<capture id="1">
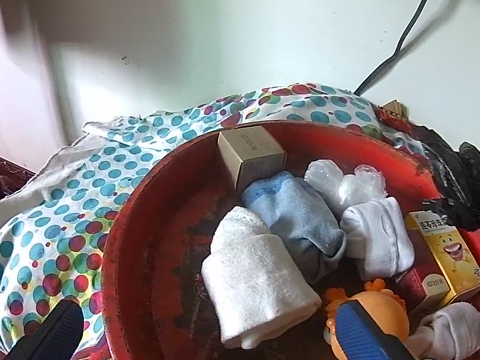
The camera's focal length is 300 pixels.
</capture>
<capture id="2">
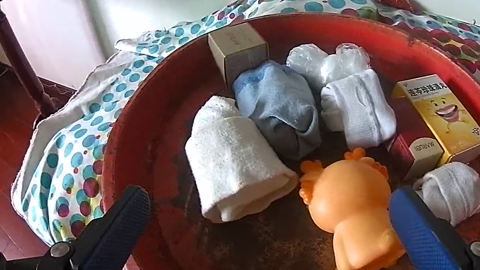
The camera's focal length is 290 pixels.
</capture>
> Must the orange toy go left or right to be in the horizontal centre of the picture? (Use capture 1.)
Left
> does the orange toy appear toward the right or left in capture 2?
Right
